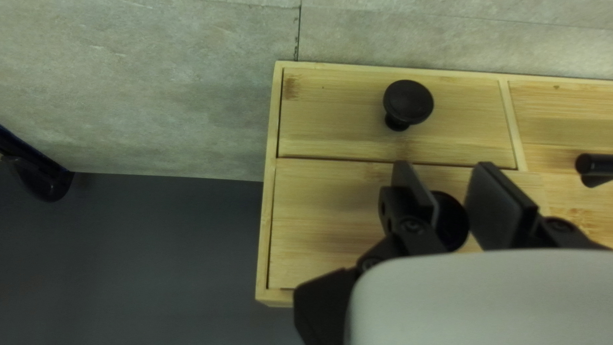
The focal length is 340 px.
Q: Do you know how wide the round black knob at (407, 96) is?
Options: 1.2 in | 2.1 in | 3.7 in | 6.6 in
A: 1.2 in
